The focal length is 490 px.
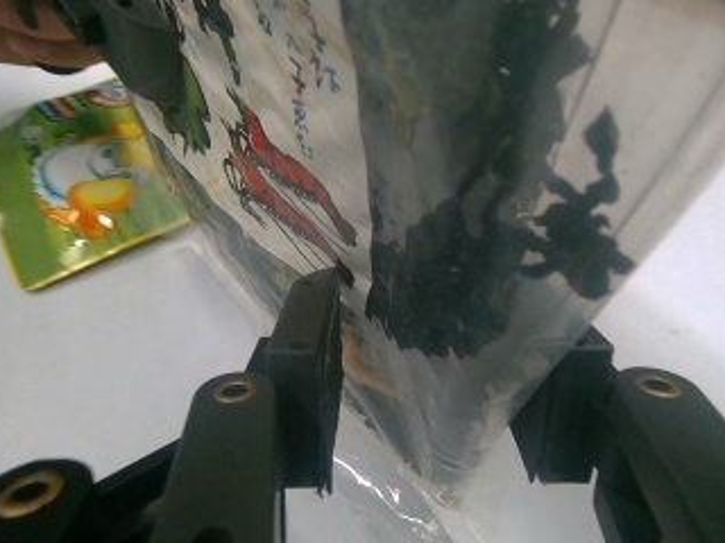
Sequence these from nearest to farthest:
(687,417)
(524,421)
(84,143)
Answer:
1. (687,417)
2. (524,421)
3. (84,143)

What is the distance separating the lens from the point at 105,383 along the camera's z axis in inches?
7.28

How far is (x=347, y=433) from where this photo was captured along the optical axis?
0.551ft

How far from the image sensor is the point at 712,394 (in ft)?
0.56

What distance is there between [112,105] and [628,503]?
11.57 inches

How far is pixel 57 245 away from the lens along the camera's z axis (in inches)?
8.54

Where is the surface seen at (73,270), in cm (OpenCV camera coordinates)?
(-12.5, 0.0, 21.5)

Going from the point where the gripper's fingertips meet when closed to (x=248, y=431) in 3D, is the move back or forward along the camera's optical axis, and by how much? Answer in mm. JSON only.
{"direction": "back", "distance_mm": 52}

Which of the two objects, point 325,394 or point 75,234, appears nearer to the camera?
point 325,394

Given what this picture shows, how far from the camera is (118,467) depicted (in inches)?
6.50

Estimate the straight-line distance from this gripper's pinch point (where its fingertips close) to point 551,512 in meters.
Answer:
0.09

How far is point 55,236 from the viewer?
21.8 cm

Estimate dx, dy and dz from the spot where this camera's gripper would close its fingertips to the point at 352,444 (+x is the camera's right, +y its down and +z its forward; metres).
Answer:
(-0.015, 0.052, 0.054)

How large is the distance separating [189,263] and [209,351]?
0.05m

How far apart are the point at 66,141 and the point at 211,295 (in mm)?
117

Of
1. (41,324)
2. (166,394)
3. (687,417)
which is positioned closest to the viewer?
(687,417)

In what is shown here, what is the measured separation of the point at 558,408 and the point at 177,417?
0.465 feet

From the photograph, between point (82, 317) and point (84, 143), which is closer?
point (82, 317)

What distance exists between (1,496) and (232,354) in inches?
5.34

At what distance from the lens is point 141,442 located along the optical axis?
0.556 feet

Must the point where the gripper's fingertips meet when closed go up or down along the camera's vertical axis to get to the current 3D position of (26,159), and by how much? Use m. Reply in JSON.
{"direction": "up", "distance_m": 0.060}

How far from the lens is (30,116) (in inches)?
10.44

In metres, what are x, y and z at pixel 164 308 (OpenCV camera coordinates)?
(-0.082, 0.015, 0.205)

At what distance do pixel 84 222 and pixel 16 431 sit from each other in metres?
0.09

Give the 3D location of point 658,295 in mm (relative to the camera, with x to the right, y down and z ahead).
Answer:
(122, 10, 199)

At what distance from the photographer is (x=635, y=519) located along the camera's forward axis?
63 mm

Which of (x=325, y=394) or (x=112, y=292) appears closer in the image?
(x=325, y=394)
